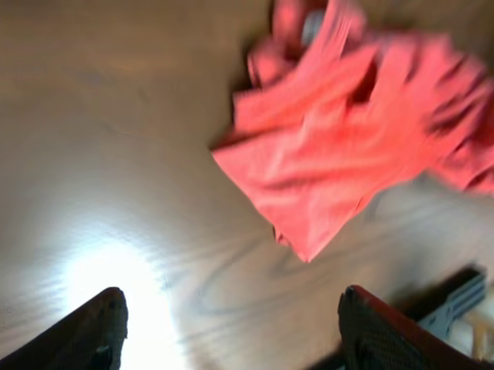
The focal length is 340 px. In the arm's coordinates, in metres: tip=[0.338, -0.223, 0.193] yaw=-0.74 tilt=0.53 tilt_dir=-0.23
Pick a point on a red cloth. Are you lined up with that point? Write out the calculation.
Red cloth: pixel (379, 111)
Going straight down, the gripper lands at: (119, 181)
Offset right in the picture ≈ 0.252 m
Offset up in the picture ≈ 0.059 m
Picture right, in the arm's axes = (cos(yaw), sin(yaw)) = (cos(-0.74), sin(-0.74)) = (0.738, -0.674)
Picture up, in the arm's axes = (-sin(yaw), cos(yaw)) = (0.674, 0.738)
Move = offset right * picture right + offset up * picture up = 0.252 * (0.738, -0.674) + 0.059 * (0.674, 0.738) = (0.226, -0.126) m
Goal = tip + move = (0.338, -0.223) + (0.226, -0.126) = (0.564, -0.349) m
Length of the move = sqrt(0.226^2 + (-0.126)^2) = 0.259 m
Lined up (within 0.02 m)? 0.259 >= 0.02, so no
